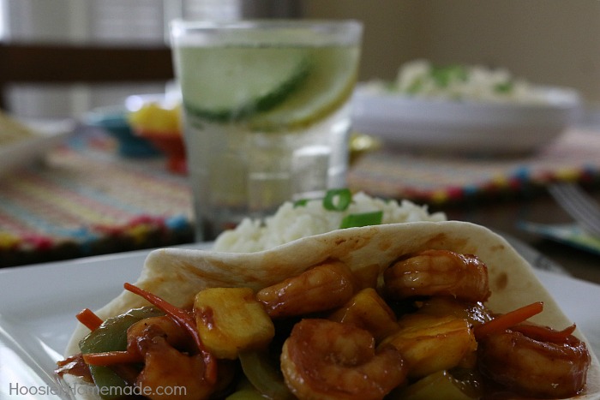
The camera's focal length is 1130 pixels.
Estimate how far from the lens the lime slice located at column 240, row 80 is. No need to be exact.
Maybe 0.52 meters.
I'd like to know the width of the drinking glass located at column 263, row 112. No need to be exact.
Just about 0.08 meters.
Between the drinking glass located at column 263, row 112 and the pineapple chunk located at column 433, row 343, which is nearer the lens?
The pineapple chunk, I think.
How long does the lime slice located at column 240, row 80 measure from end to end? No need to be exact.
Maybe 0.06 meters.
